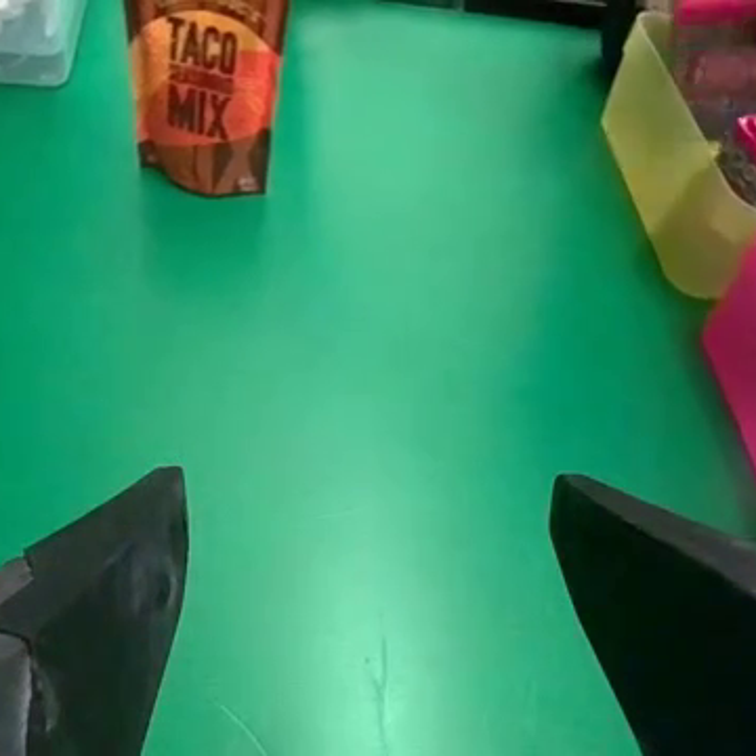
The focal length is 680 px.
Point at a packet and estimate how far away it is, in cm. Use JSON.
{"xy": [204, 43], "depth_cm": 31.4}
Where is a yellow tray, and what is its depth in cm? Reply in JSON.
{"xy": [704, 223], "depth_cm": 34.9}
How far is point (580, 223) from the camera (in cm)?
40.4
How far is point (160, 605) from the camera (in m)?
0.092
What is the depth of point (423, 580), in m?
0.267
